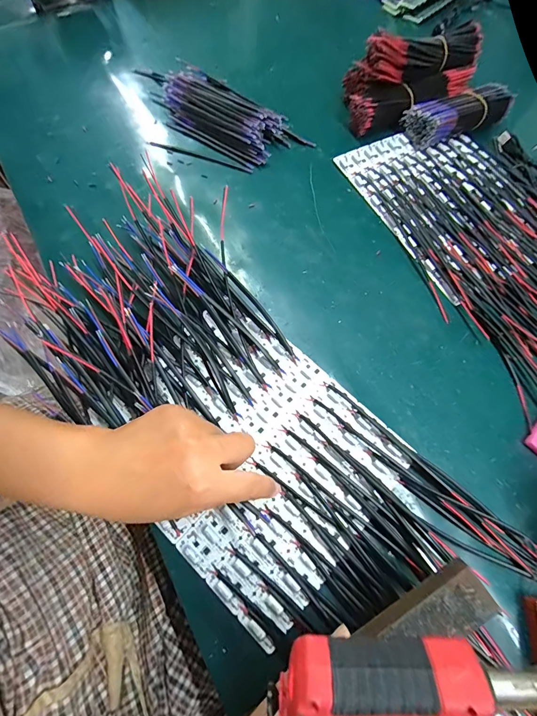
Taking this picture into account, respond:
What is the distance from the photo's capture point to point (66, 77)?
0.497 meters

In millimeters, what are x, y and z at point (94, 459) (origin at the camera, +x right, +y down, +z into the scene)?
(-119, 69, 235)

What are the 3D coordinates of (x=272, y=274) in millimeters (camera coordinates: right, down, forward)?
(5, -93, 380)

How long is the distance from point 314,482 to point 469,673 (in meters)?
0.161

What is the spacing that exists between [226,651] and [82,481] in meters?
0.164

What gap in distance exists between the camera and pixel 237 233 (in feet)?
1.295

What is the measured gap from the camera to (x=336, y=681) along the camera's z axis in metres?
0.147

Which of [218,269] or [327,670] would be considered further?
[218,269]

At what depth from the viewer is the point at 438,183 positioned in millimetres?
438

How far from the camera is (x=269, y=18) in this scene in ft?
1.828

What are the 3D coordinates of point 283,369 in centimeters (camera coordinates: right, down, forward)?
(1.4, 1.2, 33.5)

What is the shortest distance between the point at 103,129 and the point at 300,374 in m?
0.419

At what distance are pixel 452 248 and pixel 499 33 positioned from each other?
541 mm

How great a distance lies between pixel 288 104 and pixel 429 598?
1.888 ft

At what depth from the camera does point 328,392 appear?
32.6cm

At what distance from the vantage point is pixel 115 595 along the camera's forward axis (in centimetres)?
31.0

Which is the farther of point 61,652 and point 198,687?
point 198,687

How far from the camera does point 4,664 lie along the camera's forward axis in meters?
0.237

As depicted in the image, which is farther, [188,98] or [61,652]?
[188,98]

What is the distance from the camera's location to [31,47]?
53.6 cm

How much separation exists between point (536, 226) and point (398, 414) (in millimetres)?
307

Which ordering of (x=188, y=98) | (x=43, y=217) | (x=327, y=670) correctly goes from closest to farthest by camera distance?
(x=327, y=670) < (x=43, y=217) < (x=188, y=98)

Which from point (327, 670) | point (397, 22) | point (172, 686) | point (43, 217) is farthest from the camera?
point (397, 22)
